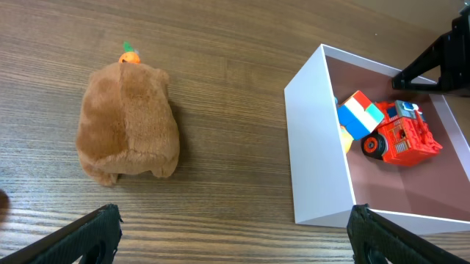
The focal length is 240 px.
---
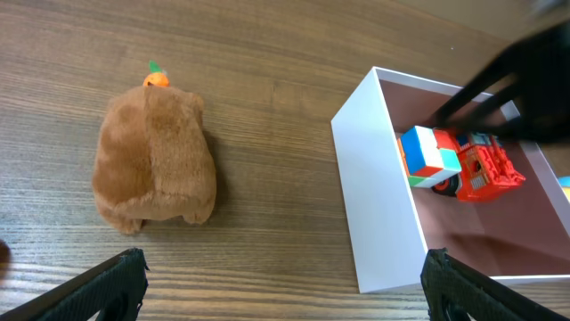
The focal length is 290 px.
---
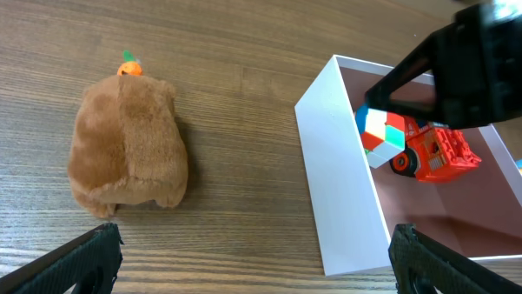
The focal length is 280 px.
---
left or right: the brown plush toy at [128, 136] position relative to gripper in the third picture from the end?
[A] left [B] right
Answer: A
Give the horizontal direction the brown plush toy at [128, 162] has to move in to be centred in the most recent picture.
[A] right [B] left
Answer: A
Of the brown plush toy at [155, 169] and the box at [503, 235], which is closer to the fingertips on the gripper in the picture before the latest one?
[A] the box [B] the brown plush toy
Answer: B
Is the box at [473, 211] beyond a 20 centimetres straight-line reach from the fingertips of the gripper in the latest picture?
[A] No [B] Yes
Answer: B
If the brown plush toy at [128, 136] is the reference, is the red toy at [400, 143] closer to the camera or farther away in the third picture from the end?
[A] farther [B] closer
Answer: A
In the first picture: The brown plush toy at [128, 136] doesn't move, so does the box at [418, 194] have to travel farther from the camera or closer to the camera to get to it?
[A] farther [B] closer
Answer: B
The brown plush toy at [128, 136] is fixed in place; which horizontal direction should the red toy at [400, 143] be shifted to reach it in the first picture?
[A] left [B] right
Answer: A
